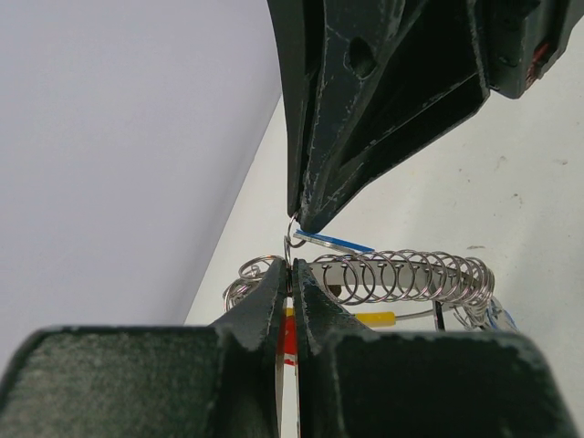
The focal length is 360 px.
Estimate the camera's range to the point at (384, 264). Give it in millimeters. Roughly 157mm
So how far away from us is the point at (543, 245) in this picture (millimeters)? Roughly 284mm
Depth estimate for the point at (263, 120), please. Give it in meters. Roughly 0.736m
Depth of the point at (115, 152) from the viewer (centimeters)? Roughly 58.8cm
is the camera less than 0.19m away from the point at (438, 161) No
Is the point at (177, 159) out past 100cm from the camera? No
